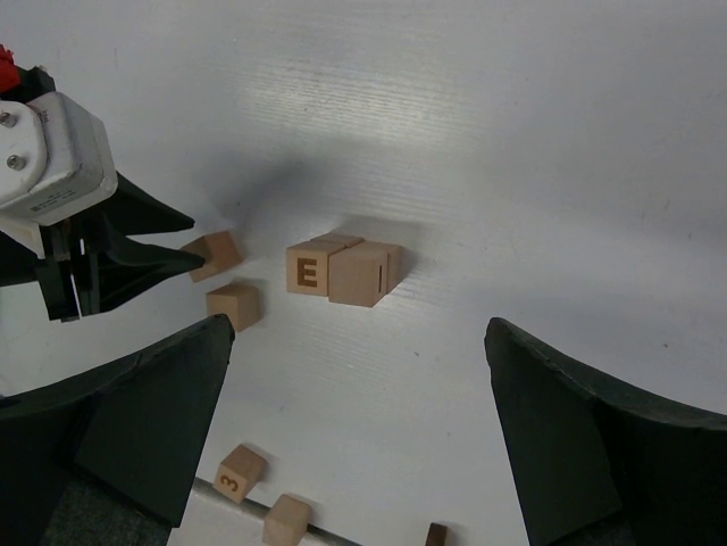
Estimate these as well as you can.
[request] Does the TCP fall short of the tower at [341, 271] after 4.8 cm along its heading? Answer in JSON.
[reply] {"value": true}
